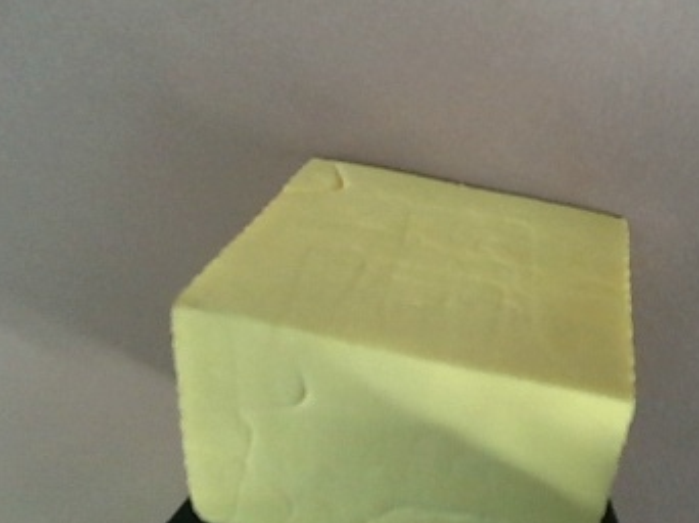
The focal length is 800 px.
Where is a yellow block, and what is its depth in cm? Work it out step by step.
Pixel: (405, 378)
Opposite edges: (174, 350), (615, 464)
Size in the image = sqrt((615 - 174)^2 + (464 - 350)^2) = 455 px
True size: about 6.1 cm
Distance = focal length * true size / size in the image = 800 * 6.1 / 455 = 10.7 cm
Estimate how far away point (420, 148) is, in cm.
15.7
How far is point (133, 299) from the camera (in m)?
0.186
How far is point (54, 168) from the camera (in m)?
0.177
